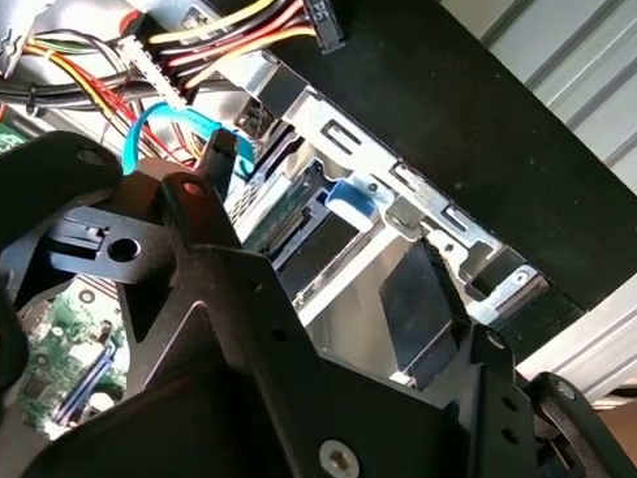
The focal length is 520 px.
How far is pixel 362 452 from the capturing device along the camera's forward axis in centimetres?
6.8

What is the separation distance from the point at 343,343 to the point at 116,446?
238 millimetres

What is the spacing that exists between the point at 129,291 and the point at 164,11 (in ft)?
0.237

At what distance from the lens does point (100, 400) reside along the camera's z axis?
38.9 centimetres

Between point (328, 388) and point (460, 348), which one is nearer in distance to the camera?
point (328, 388)

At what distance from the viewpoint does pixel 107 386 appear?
391 millimetres

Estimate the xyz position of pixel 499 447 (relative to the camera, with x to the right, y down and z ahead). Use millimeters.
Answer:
(29, 33, 83)

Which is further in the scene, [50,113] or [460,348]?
[50,113]

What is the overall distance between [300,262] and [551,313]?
0.283ft

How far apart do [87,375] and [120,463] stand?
370 millimetres

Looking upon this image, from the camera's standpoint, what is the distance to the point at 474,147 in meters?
0.146

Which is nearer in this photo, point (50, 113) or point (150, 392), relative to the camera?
point (150, 392)

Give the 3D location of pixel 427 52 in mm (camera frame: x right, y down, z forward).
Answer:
(28, -47, 133)

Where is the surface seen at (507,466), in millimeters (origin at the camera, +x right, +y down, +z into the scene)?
(29, 35, 80)

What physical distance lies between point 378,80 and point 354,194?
0.042 metres

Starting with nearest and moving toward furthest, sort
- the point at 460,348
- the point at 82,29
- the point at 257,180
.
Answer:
1. the point at 460,348
2. the point at 257,180
3. the point at 82,29

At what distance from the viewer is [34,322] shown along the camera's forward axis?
0.358 metres

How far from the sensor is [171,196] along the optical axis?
4.13 inches

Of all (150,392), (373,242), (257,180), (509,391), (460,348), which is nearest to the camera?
(150,392)

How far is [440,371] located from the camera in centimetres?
12.0

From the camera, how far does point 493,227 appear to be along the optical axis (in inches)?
6.23

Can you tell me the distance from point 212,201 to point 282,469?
6.3cm

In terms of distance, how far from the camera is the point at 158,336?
9.7cm
